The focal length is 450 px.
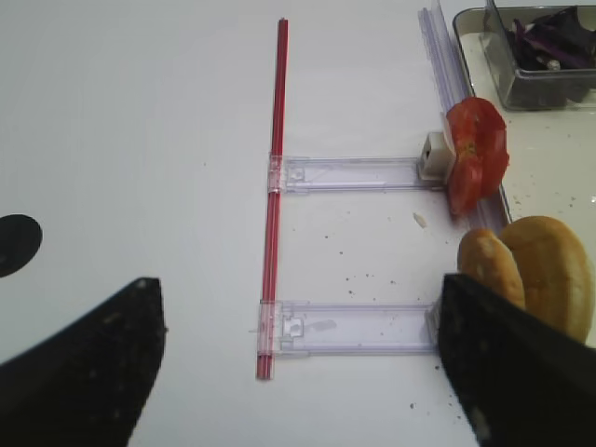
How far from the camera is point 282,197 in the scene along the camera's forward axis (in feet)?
1.30

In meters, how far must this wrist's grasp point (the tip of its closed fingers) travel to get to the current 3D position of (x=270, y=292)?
0.23

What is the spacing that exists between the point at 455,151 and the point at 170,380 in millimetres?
269

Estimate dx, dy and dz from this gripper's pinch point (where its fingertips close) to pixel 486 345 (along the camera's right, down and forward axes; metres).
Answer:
(0.038, 0.002, -0.026)

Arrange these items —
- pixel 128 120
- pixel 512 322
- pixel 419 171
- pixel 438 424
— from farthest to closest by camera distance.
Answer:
pixel 128 120 > pixel 419 171 > pixel 438 424 > pixel 512 322

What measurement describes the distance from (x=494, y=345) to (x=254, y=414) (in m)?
0.25

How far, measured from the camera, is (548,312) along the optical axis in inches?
10.02

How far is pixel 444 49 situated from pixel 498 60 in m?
0.06

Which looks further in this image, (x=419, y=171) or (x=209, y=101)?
(x=209, y=101)

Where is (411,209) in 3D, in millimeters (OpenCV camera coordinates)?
(94, 6, 385)

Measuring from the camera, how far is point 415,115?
44.1 cm

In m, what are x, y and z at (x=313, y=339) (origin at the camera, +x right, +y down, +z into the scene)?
(0.010, 0.098, 0.328)

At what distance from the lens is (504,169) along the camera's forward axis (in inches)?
13.27

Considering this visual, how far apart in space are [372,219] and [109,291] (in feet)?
0.71

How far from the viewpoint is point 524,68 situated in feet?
1.39

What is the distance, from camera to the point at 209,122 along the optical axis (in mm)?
449

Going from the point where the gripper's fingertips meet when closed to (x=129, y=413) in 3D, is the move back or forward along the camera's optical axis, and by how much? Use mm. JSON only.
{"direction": "back", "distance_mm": 20}

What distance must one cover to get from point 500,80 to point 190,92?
1.009ft

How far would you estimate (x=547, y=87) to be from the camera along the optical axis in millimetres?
416

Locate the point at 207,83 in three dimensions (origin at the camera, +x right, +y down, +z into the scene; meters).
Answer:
(-0.096, -0.125, 0.479)

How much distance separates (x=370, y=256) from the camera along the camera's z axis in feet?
1.19

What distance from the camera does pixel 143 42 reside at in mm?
520

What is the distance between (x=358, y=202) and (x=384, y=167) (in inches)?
1.79

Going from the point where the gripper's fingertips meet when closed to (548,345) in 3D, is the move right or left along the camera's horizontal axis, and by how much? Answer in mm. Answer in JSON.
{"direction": "right", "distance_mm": 43}

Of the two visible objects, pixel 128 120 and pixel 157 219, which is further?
pixel 128 120

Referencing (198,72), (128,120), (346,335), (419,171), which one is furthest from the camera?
(198,72)

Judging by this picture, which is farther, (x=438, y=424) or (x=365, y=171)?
(x=365, y=171)
